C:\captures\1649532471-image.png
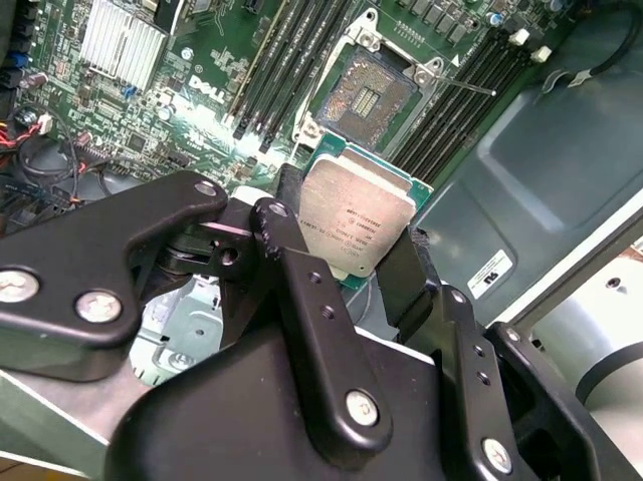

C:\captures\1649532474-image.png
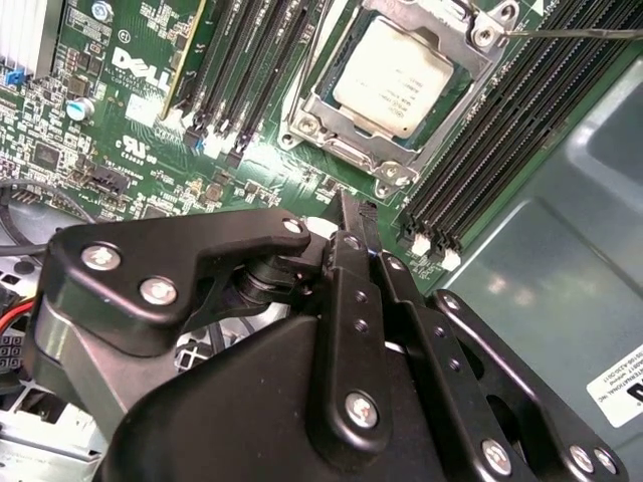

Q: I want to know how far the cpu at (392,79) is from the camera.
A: Looks like 173 mm.
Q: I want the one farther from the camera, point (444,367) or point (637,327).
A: Point (637,327).
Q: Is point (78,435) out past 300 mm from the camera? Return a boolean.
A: false
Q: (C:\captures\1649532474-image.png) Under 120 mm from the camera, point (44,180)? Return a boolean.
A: false
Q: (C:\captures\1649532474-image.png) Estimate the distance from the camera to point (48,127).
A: Approximately 191 mm.
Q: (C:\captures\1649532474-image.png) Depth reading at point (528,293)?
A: 179 mm or so.
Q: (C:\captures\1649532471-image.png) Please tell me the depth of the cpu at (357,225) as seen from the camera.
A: Around 147 mm.
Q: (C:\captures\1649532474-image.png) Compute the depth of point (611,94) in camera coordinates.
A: It's about 183 mm away.
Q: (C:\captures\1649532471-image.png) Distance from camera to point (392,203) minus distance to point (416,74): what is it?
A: Just about -130 mm.
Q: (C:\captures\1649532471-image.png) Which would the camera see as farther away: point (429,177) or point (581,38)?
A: My answer is point (429,177).
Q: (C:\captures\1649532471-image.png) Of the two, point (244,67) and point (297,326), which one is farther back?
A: Point (244,67) is more distant.
